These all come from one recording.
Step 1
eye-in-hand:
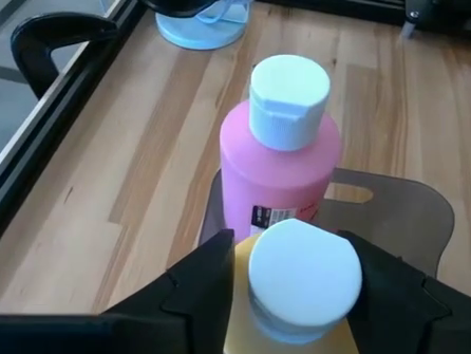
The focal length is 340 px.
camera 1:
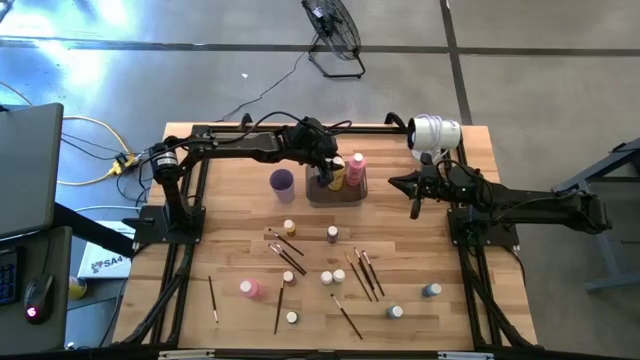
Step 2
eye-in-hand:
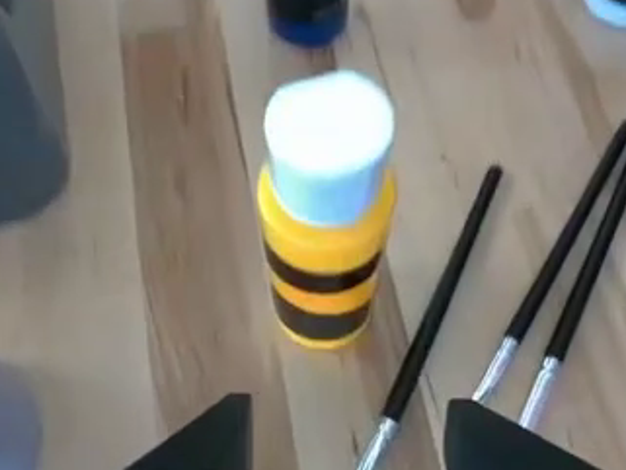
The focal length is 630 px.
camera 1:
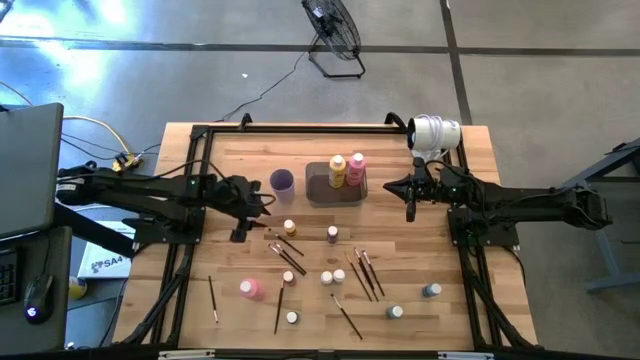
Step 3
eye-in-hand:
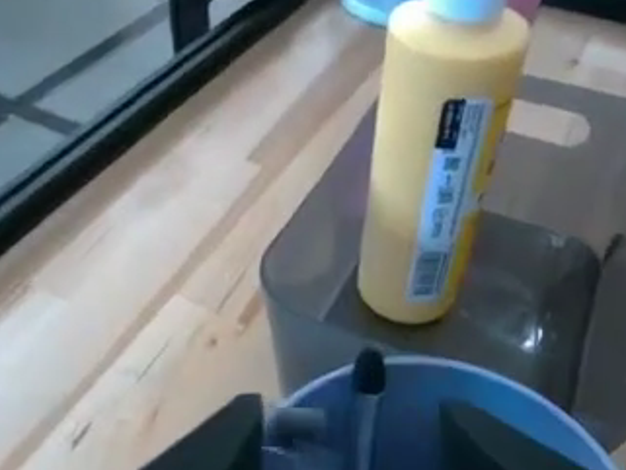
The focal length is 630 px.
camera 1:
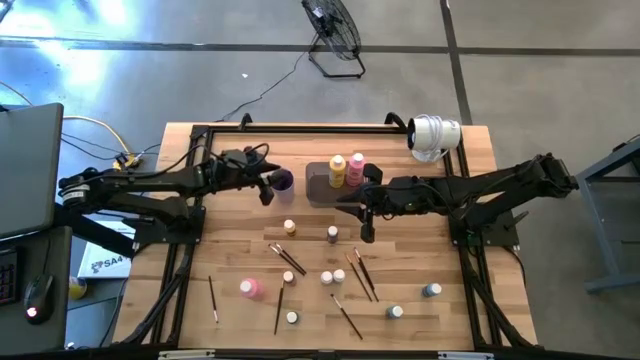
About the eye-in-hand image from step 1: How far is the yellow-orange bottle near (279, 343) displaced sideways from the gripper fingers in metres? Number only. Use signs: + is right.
-0.003
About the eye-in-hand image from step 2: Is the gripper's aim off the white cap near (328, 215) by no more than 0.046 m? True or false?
true
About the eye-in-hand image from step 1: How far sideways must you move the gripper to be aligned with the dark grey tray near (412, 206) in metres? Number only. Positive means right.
0.086
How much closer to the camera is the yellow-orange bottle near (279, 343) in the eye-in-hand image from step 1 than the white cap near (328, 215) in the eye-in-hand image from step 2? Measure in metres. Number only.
0.044
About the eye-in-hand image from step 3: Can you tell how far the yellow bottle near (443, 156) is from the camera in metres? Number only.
0.233
